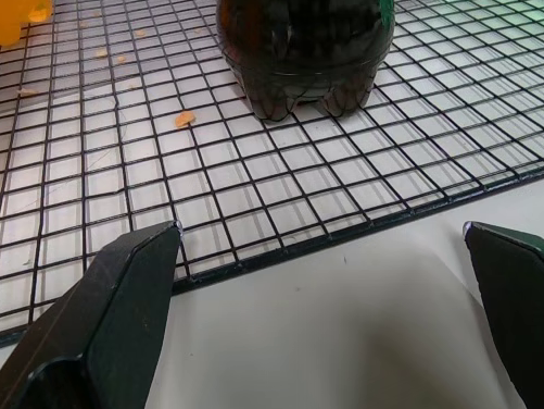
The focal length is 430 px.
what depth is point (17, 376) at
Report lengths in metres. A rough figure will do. 0.06 m
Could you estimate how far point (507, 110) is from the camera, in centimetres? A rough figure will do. 15 cm
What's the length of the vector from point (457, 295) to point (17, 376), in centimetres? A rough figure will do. 9 cm
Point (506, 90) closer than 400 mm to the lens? yes
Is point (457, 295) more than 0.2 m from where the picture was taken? no
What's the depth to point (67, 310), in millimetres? 67 mm
